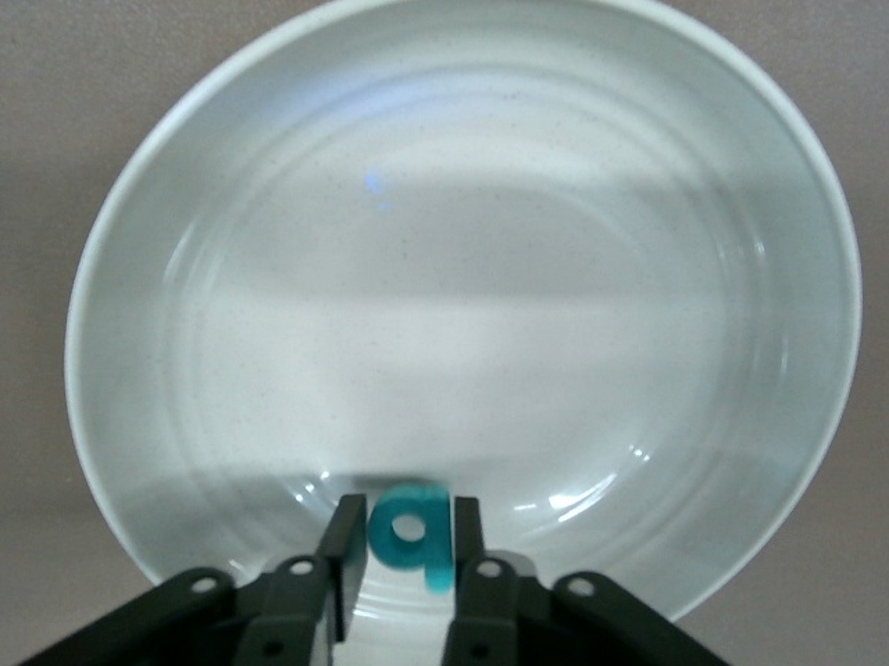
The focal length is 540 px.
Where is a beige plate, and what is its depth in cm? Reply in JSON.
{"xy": [457, 276], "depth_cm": 14.4}
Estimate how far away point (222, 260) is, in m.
0.13
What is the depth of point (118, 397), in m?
0.13
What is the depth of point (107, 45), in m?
0.12
